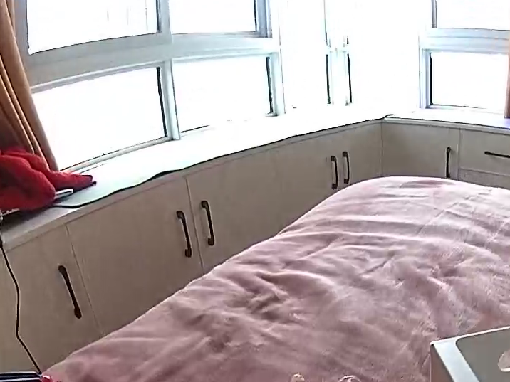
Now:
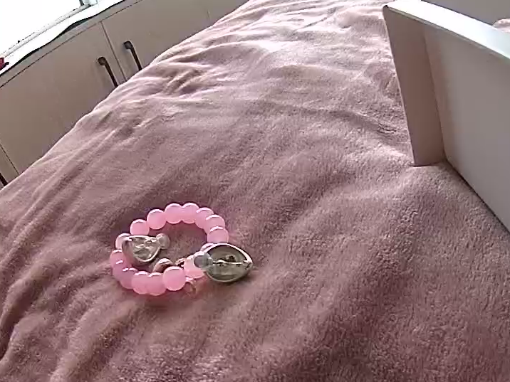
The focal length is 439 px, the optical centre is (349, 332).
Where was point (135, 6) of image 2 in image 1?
[218, 168]
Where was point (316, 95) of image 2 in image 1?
[371, 362]
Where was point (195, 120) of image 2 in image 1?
[276, 359]
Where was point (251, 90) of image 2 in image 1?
[321, 341]
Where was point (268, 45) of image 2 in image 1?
[336, 287]
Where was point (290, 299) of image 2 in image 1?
out of view
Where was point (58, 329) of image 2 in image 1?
out of view
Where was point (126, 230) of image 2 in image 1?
out of view
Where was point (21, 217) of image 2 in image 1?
out of view
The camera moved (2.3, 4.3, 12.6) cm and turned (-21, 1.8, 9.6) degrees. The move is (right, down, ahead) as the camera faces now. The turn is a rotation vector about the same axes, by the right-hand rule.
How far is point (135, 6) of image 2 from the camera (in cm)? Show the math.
In image 1: (218, 168)
Lens distortion: too large to triangulate
Depth by eye ≈ 73.7 cm
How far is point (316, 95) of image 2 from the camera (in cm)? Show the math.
In image 1: (371, 362)
Lens distortion: too large to triangulate
Depth by eye ≈ 28.1 cm
